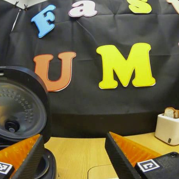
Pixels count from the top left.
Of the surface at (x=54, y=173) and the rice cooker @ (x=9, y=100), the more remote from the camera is the rice cooker @ (x=9, y=100).
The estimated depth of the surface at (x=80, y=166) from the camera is 380 mm.
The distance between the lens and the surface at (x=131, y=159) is 86 mm.
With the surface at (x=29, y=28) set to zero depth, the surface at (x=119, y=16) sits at -180 mm.
